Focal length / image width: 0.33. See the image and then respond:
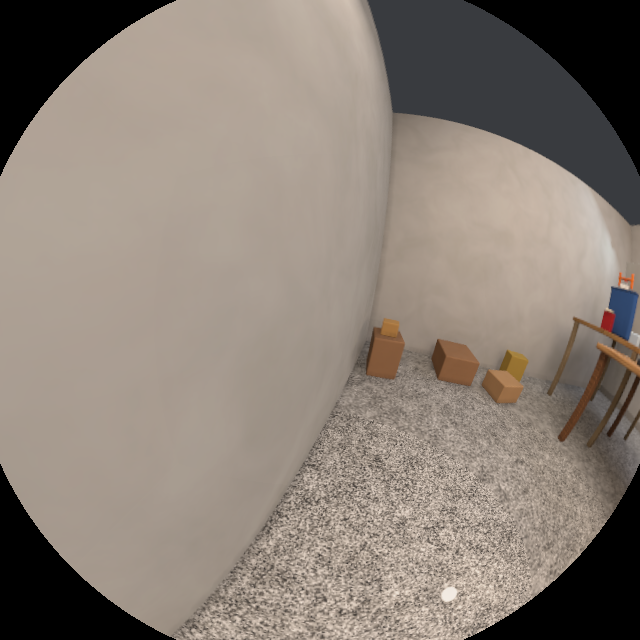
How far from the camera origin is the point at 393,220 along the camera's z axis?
1.75 meters

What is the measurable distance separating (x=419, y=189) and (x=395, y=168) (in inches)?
12.38

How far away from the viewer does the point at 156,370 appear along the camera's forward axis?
138 mm

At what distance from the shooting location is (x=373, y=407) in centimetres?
113.0

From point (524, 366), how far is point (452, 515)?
1.67m

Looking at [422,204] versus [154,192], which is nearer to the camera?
[154,192]

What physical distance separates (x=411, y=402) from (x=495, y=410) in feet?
2.32

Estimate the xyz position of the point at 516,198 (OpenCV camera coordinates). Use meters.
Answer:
(1.949, -1.205, 1.187)

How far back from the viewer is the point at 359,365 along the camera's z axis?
1.61m

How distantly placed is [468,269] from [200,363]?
83.78 inches

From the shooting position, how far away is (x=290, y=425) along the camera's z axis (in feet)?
1.61

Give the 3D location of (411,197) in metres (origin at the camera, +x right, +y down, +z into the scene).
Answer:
(0.857, -1.147, 1.622)

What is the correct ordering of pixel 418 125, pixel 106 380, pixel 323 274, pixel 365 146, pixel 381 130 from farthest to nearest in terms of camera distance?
pixel 418 125 → pixel 381 130 → pixel 365 146 → pixel 323 274 → pixel 106 380

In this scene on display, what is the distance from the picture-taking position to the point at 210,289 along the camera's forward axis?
0.608 ft

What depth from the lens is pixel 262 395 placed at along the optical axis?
1.073 feet

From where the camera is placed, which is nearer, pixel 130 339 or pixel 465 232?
pixel 130 339

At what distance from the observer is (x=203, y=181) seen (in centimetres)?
13.7

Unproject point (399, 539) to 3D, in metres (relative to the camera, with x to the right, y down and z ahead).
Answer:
(0.266, 0.734, 0.393)

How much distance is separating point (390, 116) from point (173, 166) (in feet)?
7.37

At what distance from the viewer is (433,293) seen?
5.842 ft

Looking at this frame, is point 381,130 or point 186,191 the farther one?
point 381,130

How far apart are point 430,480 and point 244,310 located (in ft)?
3.20

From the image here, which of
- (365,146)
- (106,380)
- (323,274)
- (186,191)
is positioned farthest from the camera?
(365,146)
